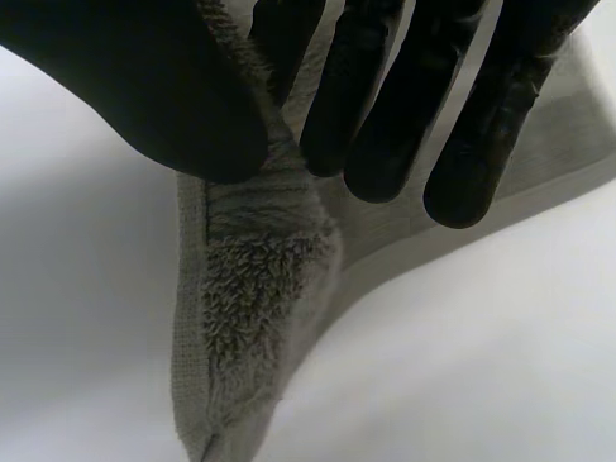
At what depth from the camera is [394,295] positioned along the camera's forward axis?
321 millimetres

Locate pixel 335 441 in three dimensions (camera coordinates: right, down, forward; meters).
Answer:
(0.017, 0.127, 0.307)

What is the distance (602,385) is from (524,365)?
0.065 m

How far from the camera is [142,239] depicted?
0.295 metres

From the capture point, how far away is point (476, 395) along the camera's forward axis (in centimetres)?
33.1

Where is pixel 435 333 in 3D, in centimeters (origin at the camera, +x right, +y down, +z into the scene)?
(8.3, 6.7, 32.8)

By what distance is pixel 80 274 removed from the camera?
11.26 inches

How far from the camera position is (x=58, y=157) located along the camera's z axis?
0.945ft

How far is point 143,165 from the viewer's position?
299 mm

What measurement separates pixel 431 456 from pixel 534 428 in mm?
74

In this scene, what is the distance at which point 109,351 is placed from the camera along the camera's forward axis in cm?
28.8

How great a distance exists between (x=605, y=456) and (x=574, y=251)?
0.470 feet

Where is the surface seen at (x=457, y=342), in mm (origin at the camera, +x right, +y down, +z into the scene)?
(99, 73, 332)

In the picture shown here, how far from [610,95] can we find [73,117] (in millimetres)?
396

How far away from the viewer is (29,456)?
0.275 metres

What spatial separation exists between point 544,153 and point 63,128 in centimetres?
32.9

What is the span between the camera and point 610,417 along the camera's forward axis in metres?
0.353

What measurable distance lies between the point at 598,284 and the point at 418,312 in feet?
0.508
